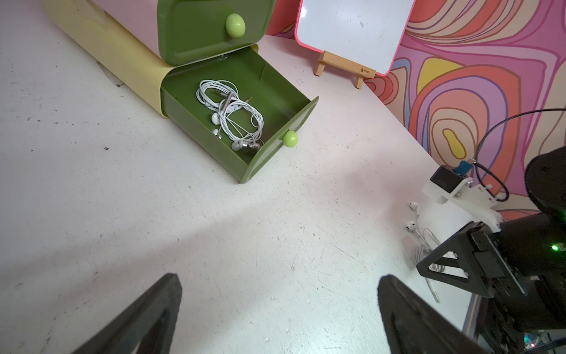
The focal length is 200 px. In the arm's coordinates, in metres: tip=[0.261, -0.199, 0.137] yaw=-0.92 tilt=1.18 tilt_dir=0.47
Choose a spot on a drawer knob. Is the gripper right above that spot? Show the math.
Drawer knob: at (234, 21)
Going straight down, the gripper lands at: (230, 314)
Offset right in the picture ≈ -0.064 m (measured in the arm's xy plane; from this camera angle, the point appears right of the landing spot)
Offset up in the picture ≈ 0.253 m
Picture right, in the arm's axes = (cos(yaw), sin(yaw)) = (cos(-0.92), sin(-0.92)) = (0.606, -0.796)
Picture up, in the arm's axes = (-sin(yaw), cos(yaw)) = (0.796, 0.606)
Move = offset right × picture right + offset up × picture up = -0.064 × (0.606, -0.796) + 0.253 × (0.796, 0.606) = (0.163, 0.204) m
New position = tip + move = (0.261, -0.199) + (0.163, 0.204) = (0.424, 0.005) m
Distance to move = √(0.163² + 0.204²) = 0.261 m
Lined up (within 0.02 m)? 0.261 ≥ 0.02, so no
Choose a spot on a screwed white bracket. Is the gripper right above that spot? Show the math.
Screwed white bracket: at (474, 199)
Going straight down, the gripper lands at: (230, 314)
Offset right in the picture ≈ 0.275 m
Offset up in the picture ≈ 0.116 m
Picture right, in the arm's axes = (cos(yaw), sin(yaw)) = (cos(-0.92), sin(-0.92)) = (0.606, -0.796)
Picture up, in the arm's axes = (-sin(yaw), cos(yaw)) = (0.796, 0.606)
Move = offset right × picture right + offset up × picture up = 0.275 × (0.606, -0.796) + 0.116 × (0.796, 0.606) = (0.259, -0.149) m
New position = tip + move = (0.261, -0.199) + (0.259, -0.149) = (0.520, -0.348) m
Distance to move = √(0.259² + (-0.149)²) = 0.299 m
Lined up (within 0.02 m)? 0.299 ≥ 0.02, so no
